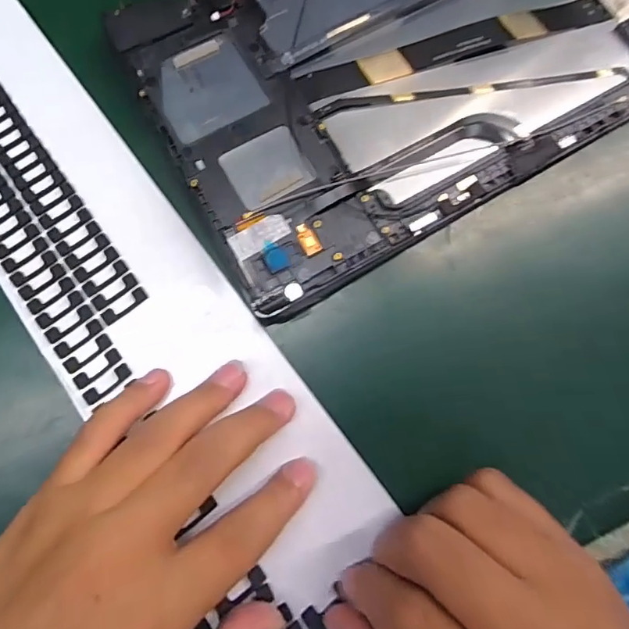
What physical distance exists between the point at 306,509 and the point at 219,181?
12.6 centimetres

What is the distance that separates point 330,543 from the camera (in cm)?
19.6

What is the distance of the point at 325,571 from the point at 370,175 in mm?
143

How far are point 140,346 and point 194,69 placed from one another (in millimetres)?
117

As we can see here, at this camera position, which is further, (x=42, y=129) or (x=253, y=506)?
(x=42, y=129)

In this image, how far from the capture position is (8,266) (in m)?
0.190

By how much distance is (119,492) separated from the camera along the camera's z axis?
0.157 metres

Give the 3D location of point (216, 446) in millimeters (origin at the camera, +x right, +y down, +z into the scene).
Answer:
(-32, 40, 166)

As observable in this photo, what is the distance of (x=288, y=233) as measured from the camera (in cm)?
19.1

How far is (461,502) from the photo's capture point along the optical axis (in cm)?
17.3

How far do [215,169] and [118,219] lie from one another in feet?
0.154

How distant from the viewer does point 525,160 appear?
0.672 feet

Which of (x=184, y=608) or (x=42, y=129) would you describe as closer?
(x=184, y=608)

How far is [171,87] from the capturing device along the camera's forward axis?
0.639 feet

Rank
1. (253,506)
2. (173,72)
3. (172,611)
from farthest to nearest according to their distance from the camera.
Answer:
(173,72) > (253,506) > (172,611)

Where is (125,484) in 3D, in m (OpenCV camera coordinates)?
(-0.059, 0.051, 0.159)

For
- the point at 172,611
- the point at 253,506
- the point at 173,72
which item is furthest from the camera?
the point at 173,72

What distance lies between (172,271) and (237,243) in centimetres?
3.3

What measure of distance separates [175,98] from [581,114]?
0.167m

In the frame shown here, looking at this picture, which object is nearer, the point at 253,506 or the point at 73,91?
the point at 253,506

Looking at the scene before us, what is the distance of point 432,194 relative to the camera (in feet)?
0.651

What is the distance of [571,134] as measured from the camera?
0.212m

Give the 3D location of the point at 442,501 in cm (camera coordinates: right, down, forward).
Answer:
(3.7, 5.5, 17.5)
